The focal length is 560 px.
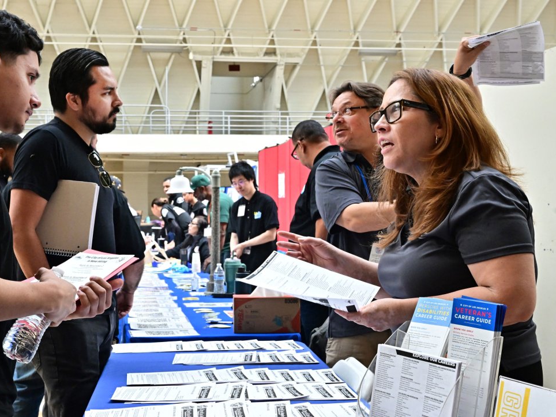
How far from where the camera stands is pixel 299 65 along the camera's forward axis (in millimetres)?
17912

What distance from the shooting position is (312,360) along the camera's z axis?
6.37ft

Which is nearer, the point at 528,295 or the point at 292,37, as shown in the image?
the point at 528,295

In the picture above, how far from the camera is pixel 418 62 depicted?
1819 centimetres

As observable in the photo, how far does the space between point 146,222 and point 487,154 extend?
1166 cm

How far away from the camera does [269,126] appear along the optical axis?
17678 mm

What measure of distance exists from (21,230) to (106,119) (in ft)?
1.80

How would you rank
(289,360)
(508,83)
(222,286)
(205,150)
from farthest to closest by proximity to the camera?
1. (205,150)
2. (222,286)
3. (289,360)
4. (508,83)

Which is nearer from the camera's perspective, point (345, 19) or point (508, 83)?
point (508, 83)

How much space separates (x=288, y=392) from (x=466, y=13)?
18404 millimetres

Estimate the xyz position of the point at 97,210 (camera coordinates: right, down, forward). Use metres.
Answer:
(-0.64, 0.01, 1.94)

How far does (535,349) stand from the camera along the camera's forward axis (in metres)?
1.25

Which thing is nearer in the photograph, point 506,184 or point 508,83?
point 506,184

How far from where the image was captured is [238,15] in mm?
17039

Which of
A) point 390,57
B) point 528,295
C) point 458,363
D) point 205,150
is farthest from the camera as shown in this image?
point 390,57

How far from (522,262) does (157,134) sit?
17056mm

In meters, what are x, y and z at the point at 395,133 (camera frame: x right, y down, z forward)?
(0.29, -0.19, 1.39)

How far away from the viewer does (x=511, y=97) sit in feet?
11.5

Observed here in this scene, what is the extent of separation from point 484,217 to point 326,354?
1.12 m

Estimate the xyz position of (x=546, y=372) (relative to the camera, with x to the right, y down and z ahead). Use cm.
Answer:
(152, 93, 323)

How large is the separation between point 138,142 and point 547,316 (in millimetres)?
13410

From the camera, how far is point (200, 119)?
18.1 m

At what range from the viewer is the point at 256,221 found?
5028 mm
